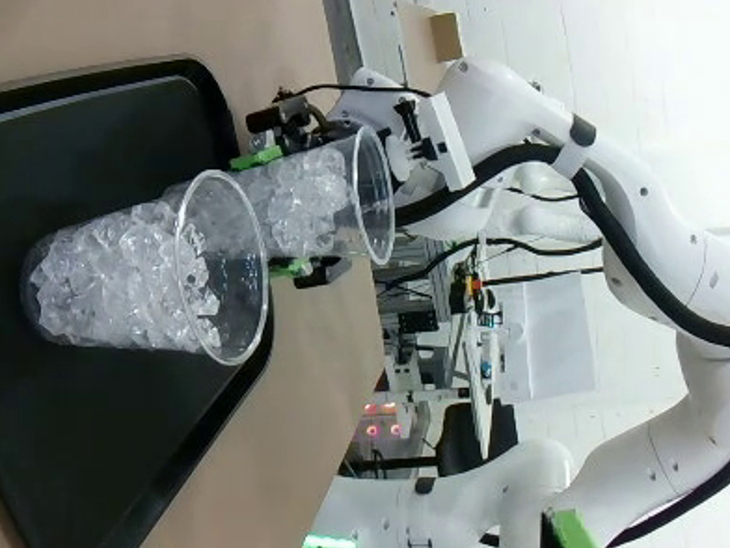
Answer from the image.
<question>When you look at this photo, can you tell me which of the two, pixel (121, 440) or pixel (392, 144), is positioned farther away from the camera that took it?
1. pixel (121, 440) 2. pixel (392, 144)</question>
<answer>2</answer>
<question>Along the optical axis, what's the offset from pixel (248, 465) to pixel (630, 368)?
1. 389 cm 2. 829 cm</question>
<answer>1</answer>
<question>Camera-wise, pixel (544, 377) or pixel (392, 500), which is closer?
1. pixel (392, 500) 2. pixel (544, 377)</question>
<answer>1</answer>
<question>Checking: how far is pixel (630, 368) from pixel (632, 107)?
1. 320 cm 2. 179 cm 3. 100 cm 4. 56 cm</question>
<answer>2</answer>
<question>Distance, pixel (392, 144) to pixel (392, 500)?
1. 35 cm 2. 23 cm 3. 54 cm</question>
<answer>3</answer>
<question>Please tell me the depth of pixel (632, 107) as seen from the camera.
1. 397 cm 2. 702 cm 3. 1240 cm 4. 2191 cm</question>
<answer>1</answer>
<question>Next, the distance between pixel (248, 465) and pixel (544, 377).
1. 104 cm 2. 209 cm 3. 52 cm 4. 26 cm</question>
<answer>2</answer>
